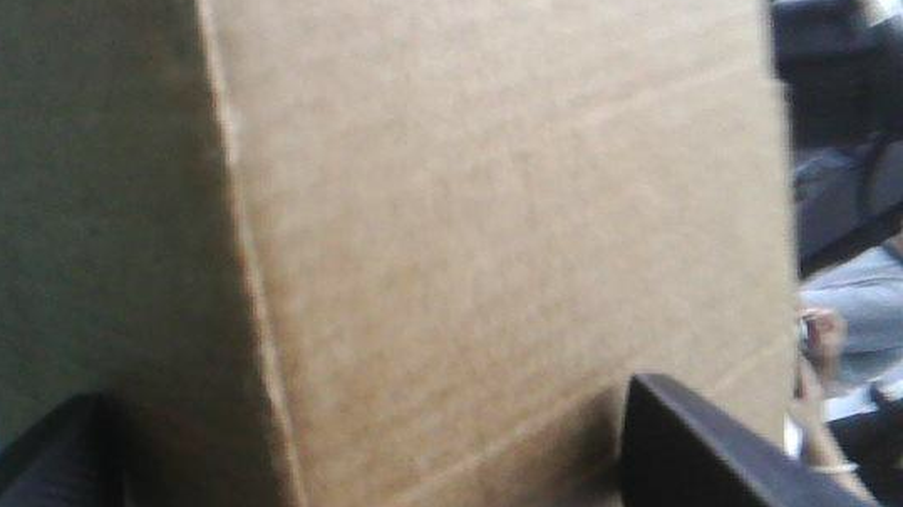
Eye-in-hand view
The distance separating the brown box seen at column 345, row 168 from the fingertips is 47 mm.
